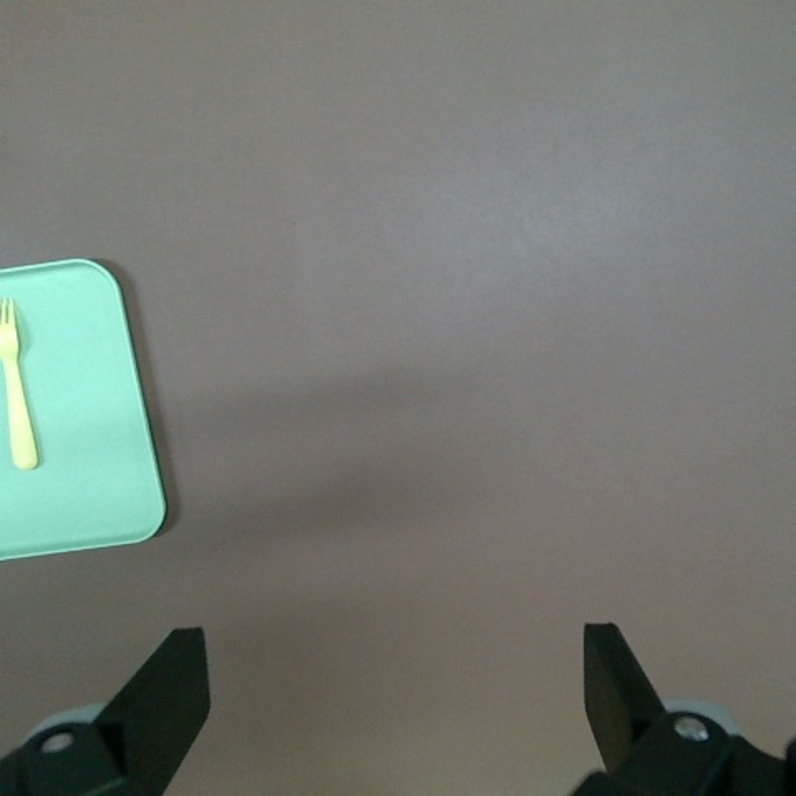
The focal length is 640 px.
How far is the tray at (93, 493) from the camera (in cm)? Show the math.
Physical size ~ 26.7 cm
Edge pixels: (0, 271), (37, 554)
Apparent size = sqrt((37 - 0)**2 + (554 - 271)**2) = 285 px
Distance from the camera = focal length * physical size / apparent size = 640 * 26.7 / 285 = 60.0 cm
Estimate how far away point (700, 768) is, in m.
0.094
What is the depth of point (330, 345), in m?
0.583
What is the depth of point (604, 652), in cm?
13.1
